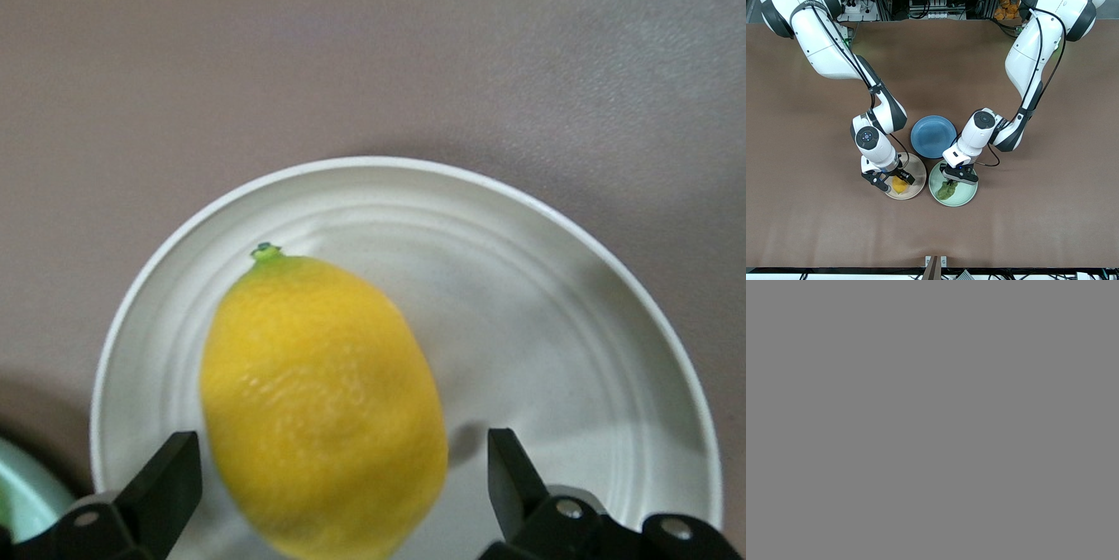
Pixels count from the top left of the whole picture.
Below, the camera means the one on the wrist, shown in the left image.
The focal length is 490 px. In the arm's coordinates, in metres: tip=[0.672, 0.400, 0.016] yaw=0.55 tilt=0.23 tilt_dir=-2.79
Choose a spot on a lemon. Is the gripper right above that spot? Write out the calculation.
Lemon: at (325, 403)
Going straight down, the gripper lands at: (345, 436)
Offset right in the picture ~ 0.009 m, ignoring height (the point only appears left of the landing spot because of the viewpoint)
Offset up in the picture ~ 0.028 m
Picture right, in the arm's axes = (cos(yaw), sin(yaw)) = (cos(0.55), sin(0.55)) = (0.853, 0.523)
Picture up, in the arm's axes = (-sin(yaw), cos(yaw)) = (-0.523, 0.853)
Move = offset right * picture right + offset up * picture up = 0.009 * (0.853, 0.523) + 0.028 * (-0.523, 0.853) = (-0.007, 0.029) m
Target = tip + move = (0.672, 0.400) + (-0.007, 0.029) = (0.665, 0.429) m
Distance to move = sqrt((-0.007)**2 + 0.029**2) = 0.030 m
Lined up (within 0.02 m)? 0.030 >= 0.02, so no
